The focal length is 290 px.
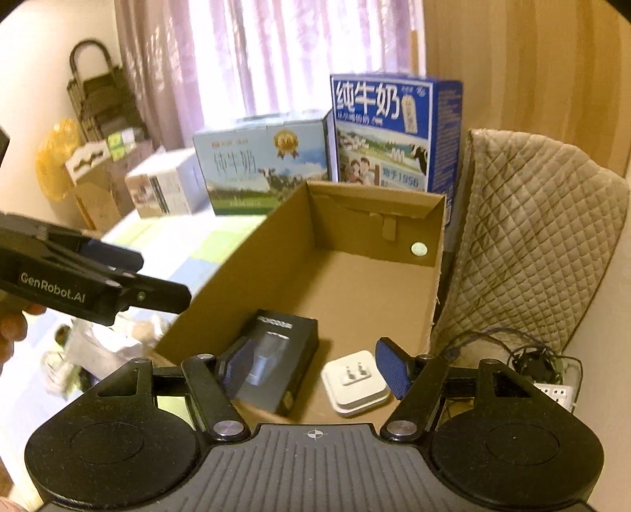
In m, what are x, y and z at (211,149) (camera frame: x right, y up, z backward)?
(-0.209, 0.253, -0.542)

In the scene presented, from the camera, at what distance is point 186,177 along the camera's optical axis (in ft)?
2.091

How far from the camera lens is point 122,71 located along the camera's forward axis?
4.603ft

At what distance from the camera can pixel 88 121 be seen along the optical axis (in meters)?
1.287

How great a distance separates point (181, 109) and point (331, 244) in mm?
1632

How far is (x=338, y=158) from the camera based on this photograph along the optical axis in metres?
0.567

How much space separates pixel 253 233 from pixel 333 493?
32.7 cm

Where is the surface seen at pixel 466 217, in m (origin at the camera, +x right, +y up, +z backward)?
(0.302, 0.111, -0.524)

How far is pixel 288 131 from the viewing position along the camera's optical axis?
491 millimetres

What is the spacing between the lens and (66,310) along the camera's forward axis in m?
0.094

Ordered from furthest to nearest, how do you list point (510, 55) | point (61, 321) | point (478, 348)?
point (478, 348), point (61, 321), point (510, 55)

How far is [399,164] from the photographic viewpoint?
1.490 ft

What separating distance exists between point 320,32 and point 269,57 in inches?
11.58

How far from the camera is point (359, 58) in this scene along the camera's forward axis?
1.082m

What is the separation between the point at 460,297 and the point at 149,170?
804 mm

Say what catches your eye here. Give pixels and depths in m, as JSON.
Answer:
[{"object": "quilted cover", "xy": [525, 244], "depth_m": 0.504}, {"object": "power strip", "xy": [551, 388], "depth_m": 0.462}, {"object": "white square plug adapter", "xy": [355, 381], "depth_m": 0.292}, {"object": "black FLYCO shaver box", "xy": [275, 358], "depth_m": 0.310}, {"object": "open cardboard box", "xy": [256, 267], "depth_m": 0.364}]

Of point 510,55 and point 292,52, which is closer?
point 510,55

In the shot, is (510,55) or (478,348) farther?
(478,348)
